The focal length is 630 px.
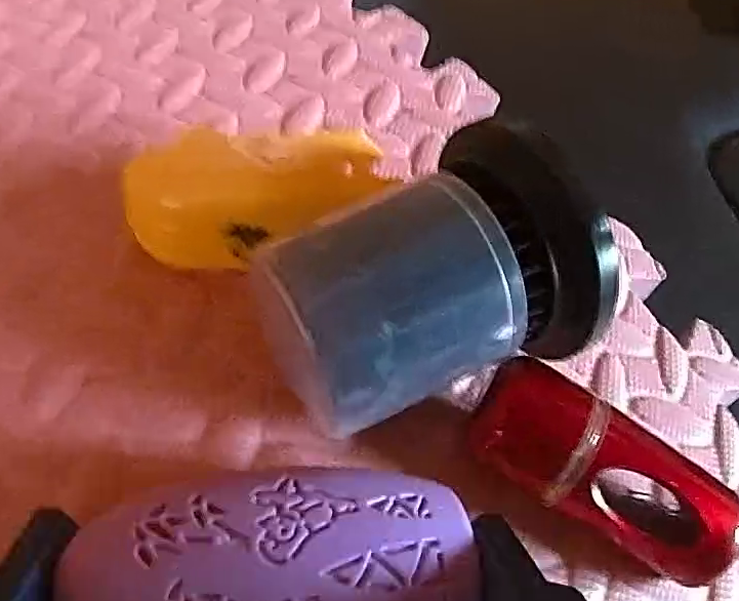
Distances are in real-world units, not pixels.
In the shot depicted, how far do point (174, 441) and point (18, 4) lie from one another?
219mm

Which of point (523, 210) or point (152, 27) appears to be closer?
point (523, 210)

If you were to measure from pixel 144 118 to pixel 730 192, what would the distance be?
0.29 m

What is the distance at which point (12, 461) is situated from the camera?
0.12m

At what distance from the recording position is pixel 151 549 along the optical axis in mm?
89

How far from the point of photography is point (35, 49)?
0.669 feet

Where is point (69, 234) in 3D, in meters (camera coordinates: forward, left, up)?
(0.155, 0.080, 0.019)

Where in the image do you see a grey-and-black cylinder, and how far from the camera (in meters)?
(417, 291), 0.113 meters

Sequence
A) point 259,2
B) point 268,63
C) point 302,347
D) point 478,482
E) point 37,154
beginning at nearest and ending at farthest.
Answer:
1. point 302,347
2. point 478,482
3. point 37,154
4. point 268,63
5. point 259,2

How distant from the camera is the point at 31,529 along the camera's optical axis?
0.09 meters

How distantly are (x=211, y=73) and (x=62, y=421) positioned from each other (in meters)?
0.14

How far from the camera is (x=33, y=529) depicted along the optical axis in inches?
3.65

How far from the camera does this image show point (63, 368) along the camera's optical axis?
13.2 cm

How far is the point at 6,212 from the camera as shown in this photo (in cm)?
15.5

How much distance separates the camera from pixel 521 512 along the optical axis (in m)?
0.13

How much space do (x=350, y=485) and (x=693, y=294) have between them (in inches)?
7.48

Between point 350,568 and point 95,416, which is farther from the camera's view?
point 95,416

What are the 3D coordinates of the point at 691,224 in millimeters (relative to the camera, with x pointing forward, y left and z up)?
(266, -151, 37)
